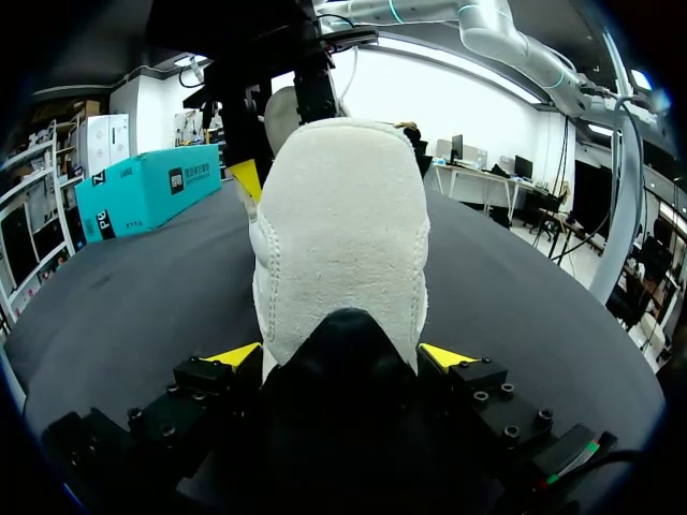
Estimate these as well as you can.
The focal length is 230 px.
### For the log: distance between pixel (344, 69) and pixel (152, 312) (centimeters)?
336.9 centimeters

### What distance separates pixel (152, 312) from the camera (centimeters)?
14.4 centimeters

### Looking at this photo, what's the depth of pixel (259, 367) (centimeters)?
9.2 centimeters

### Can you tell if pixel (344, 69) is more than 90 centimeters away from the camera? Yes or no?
yes

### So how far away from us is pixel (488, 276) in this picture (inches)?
8.2 inches

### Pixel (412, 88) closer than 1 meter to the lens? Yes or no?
no

